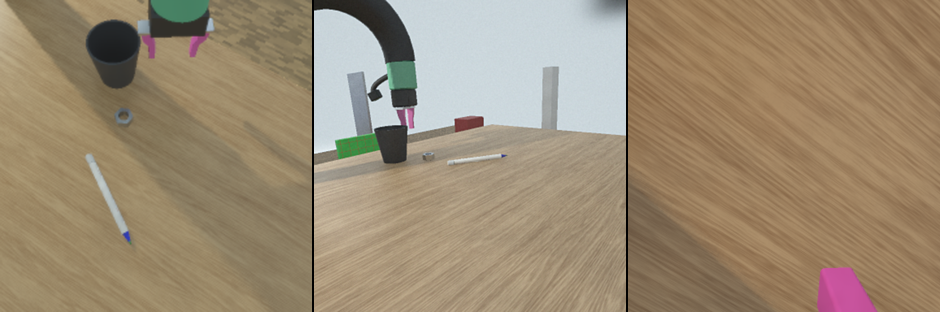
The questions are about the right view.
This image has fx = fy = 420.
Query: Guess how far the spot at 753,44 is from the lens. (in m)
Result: I'd estimate 0.143 m.
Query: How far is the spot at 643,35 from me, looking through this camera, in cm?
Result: The spot at 643,35 sits about 13.7 cm away.
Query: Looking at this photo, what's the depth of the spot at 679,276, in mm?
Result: The depth is 180 mm.
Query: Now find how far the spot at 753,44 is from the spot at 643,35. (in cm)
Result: About 3.8 cm.
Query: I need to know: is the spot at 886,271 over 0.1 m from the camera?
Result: yes
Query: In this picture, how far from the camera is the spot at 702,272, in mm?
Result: Approximately 181 mm.
